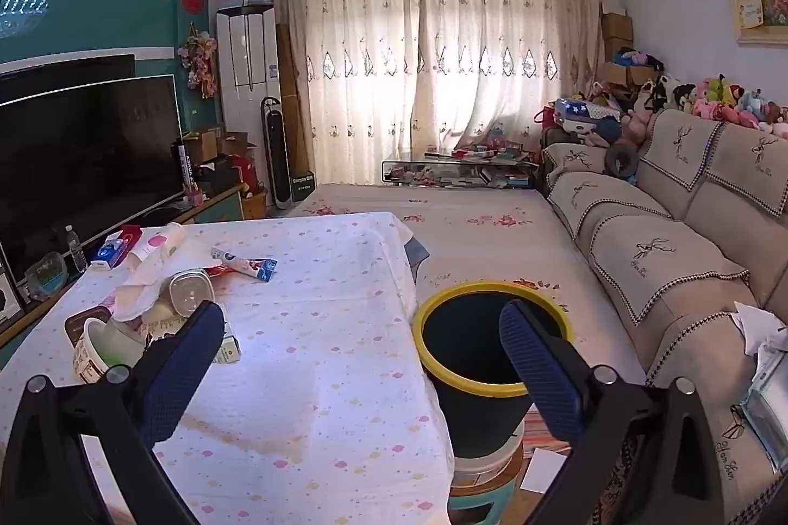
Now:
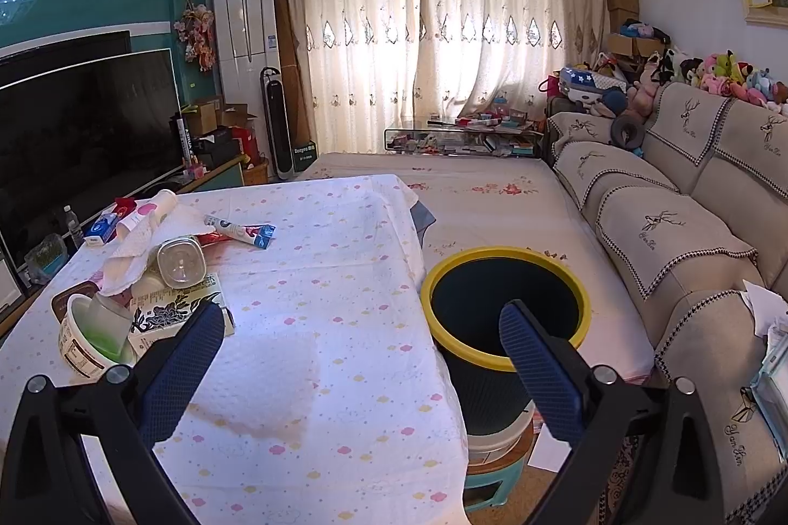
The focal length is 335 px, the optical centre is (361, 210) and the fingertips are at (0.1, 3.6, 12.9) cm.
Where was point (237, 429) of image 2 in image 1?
[243, 445]
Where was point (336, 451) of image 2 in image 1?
[333, 465]
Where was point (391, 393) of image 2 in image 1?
[383, 415]
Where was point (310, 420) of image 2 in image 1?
[310, 438]
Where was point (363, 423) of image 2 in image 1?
[358, 441]
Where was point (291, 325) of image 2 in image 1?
[292, 353]
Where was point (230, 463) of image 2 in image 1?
[237, 475]
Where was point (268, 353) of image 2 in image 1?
[271, 378]
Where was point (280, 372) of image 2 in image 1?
[283, 395]
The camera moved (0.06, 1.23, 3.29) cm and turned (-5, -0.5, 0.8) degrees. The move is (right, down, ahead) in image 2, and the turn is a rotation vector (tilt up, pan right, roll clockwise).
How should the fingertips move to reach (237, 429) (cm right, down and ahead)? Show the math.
Same point in image 1: (243, 445)
Lens distortion: too large to triangulate
Depth by eye ≈ 20.9 cm
Right of the camera ≈ -9.8 cm
Down from the camera ≈ 17.3 cm
Offset = (right, down, depth) - fingertips = (-9.8, 17.3, 20.9) - (0.1, 3.6, 12.9) = (-9.9, 13.7, 8.0) cm
Would the fingertips close on that exact spot? no
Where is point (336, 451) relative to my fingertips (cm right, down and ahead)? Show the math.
Same point in image 1: (333, 465)
Lens distortion: too large to triangulate
Depth by eye ≈ 19.5 cm
Right of the camera ≈ -1.8 cm
Down from the camera ≈ 17.4 cm
Offset = (right, down, depth) - fingertips = (-1.8, 17.4, 19.5) - (0.1, 3.6, 12.9) = (-1.9, 13.8, 6.6) cm
Would the fingertips close on that exact spot? no
